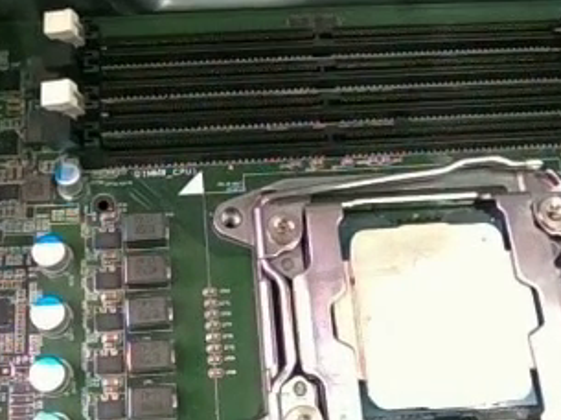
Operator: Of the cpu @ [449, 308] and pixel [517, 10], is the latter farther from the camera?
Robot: yep
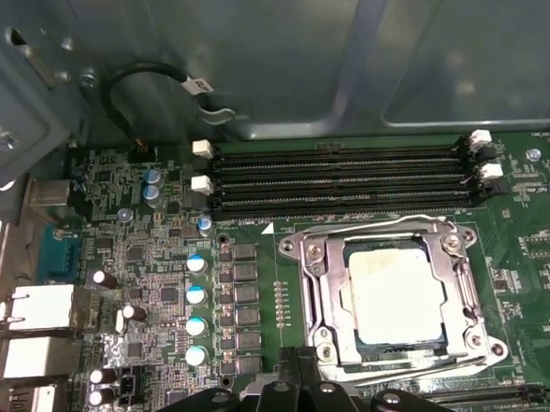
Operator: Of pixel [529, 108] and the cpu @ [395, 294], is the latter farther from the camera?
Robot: nope
